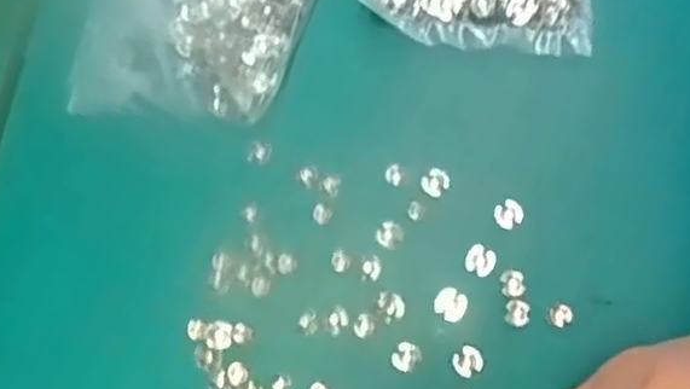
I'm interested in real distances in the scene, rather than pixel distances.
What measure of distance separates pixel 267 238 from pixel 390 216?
2.00 inches

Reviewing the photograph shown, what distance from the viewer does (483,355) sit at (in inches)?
12.38

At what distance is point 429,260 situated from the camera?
1.079 feet

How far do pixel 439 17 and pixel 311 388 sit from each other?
0.537 feet

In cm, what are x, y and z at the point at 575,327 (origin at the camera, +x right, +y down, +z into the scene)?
(9.0, 5.2, 31.3)

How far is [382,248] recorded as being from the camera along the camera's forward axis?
33.2 centimetres

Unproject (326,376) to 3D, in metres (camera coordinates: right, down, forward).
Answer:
(-0.007, 0.071, 0.320)

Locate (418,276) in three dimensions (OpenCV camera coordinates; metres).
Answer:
(0.029, 0.033, 0.327)

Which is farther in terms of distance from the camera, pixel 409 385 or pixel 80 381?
pixel 80 381

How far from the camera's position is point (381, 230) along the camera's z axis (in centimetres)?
33.4

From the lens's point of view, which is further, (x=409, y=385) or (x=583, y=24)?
(x=583, y=24)

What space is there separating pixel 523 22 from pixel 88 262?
0.698 feet

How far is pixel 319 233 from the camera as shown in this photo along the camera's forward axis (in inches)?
13.24

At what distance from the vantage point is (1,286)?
1.150ft

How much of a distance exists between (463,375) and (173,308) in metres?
0.133

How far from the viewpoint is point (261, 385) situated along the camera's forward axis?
1.056 feet

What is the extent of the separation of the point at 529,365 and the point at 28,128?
225 mm

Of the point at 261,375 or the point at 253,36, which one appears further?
the point at 253,36

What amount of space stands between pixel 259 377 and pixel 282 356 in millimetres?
12

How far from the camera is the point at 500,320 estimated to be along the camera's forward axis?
31.8 cm

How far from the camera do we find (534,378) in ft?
1.017
